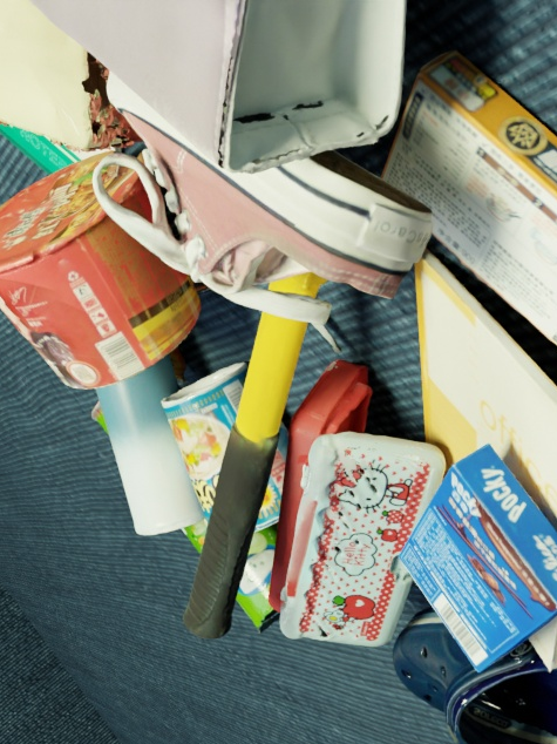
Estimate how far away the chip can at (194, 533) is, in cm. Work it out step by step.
Edges: (96, 405), (264, 624)
Real size across the view ≈ 23.5 cm
Apparent size = sqrt((264 - 96)^2 + (624 - 405)^2) = 276 px
Focal length ≈ 1080 px
Distance from the camera = focal length * real size / apparent size = 1080 * 23.5 / 276 = 92.0 cm
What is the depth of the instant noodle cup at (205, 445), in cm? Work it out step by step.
Edges: (207, 375), (265, 528)
Real size across the view ≈ 12.2 cm
Apparent size = sqrt((265 - 207)^2 + (528 - 375)^2) = 164 px
Distance from the camera = focal length * real size / apparent size = 1080 * 12.2 / 164 = 80.3 cm
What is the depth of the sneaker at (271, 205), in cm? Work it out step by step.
Edges: (110, 98), (432, 216)
Real size across the view ≈ 16.3 cm
Apparent size = sqrt((432 - 110)^2 + (216 - 98)^2) = 343 px
Distance from the camera = focal length * real size / apparent size = 1080 * 16.3 / 343 = 51.3 cm
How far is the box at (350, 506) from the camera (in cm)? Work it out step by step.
Edges: (372, 434), (310, 638)
Real size across the view ≈ 13.9 cm
Apparent size = sqrt((372 - 310)^2 + (638 - 434)^2) = 213 px
Distance from the camera = focal length * real size / apparent size = 1080 * 13.9 / 213 = 70.5 cm
